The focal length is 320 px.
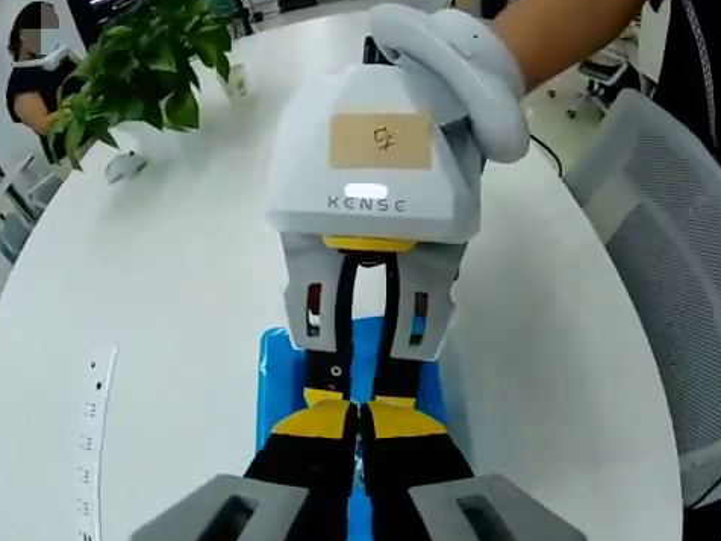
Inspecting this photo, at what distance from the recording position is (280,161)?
7.9cm

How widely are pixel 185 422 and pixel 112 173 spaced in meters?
0.59

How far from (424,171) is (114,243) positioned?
1.737 ft

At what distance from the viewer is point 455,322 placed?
267 mm

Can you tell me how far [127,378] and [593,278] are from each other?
503 millimetres

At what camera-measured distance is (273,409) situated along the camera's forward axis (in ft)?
0.67

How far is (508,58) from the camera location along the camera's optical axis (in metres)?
0.06

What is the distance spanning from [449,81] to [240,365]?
0.27 meters

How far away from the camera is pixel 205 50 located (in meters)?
0.39

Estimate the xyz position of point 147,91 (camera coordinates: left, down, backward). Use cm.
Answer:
(32.7, -27.1, -35.4)

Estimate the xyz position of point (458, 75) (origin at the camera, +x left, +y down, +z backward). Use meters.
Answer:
(-0.025, -0.048, -0.066)

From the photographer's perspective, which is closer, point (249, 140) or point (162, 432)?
point (162, 432)

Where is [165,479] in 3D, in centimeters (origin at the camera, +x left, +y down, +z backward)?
(17.5, 19.3, -20.4)

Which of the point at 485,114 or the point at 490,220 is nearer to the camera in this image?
the point at 485,114

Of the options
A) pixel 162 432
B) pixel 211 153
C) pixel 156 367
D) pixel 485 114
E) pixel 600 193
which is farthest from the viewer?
pixel 211 153

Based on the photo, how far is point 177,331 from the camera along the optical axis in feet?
0.97

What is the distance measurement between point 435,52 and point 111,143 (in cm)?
59.4

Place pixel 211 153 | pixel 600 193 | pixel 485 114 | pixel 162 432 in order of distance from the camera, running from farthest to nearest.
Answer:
pixel 211 153
pixel 600 193
pixel 162 432
pixel 485 114

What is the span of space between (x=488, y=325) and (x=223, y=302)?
25.9 cm

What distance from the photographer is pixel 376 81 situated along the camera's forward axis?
0.08m

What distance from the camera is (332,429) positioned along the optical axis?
88 mm

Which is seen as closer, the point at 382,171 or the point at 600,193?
the point at 382,171

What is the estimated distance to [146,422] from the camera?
0.782 ft
